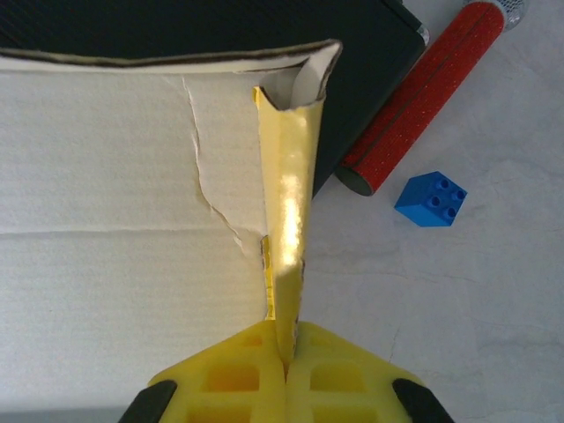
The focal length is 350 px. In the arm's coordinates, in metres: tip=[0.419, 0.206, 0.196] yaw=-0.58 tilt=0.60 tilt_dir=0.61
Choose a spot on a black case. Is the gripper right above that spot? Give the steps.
Black case: at (220, 26)
Where the gripper would land: (226, 280)
Offset right in the picture ≈ -0.010 m
Offset up in the picture ≈ 0.159 m
Picture right, in the arm's axes = (cos(yaw), sin(yaw)) = (cos(-0.58), sin(-0.58)) = (0.836, -0.548)
Picture up, in the arm's axes = (-sin(yaw), cos(yaw)) = (0.548, 0.836)
Move = offset right × picture right + offset up × picture up = -0.010 × (0.836, -0.548) + 0.159 × (0.548, 0.836) = (0.079, 0.138) m
New position = tip + move = (0.419, 0.206) + (0.079, 0.138) = (0.498, 0.344) m
Distance to move = √(0.079² + 0.138²) = 0.159 m
Lined up (within 0.02 m)? 0.159 ≥ 0.02, so no
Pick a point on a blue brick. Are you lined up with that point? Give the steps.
Blue brick: at (432, 200)
Where the gripper would land: (226, 280)
Offset right in the picture ≈ 0.152 m
Offset up in the picture ≈ 0.059 m
Picture right, in the arm's axes = (cos(yaw), sin(yaw)) = (cos(-0.58), sin(-0.58)) = (0.836, -0.548)
Picture up, in the arm's axes = (-sin(yaw), cos(yaw)) = (0.548, 0.836)
Move = offset right × picture right + offset up × picture up = 0.152 × (0.836, -0.548) + 0.059 × (0.548, 0.836) = (0.159, -0.034) m
New position = tip + move = (0.419, 0.206) + (0.159, -0.034) = (0.578, 0.172) m
Distance to move = √(0.159² + (-0.034)²) = 0.163 m
Lined up (within 0.02 m)? 0.163 ≥ 0.02, so no
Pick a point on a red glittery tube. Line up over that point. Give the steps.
Red glittery tube: at (419, 97)
Where the gripper would land: (226, 280)
Offset right in the picture ≈ 0.145 m
Offset up in the picture ≈ 0.139 m
Picture right, in the arm's axes = (cos(yaw), sin(yaw)) = (cos(-0.58), sin(-0.58)) = (0.836, -0.548)
Picture up, in the arm's axes = (-sin(yaw), cos(yaw)) = (0.548, 0.836)
Move = offset right × picture right + offset up × picture up = 0.145 × (0.836, -0.548) + 0.139 × (0.548, 0.836) = (0.197, 0.037) m
New position = tip + move = (0.419, 0.206) + (0.197, 0.037) = (0.616, 0.243) m
Distance to move = √(0.197² + 0.037²) = 0.200 m
Lined up to begin with (within 0.02 m)? 0.200 ≥ 0.02, so no
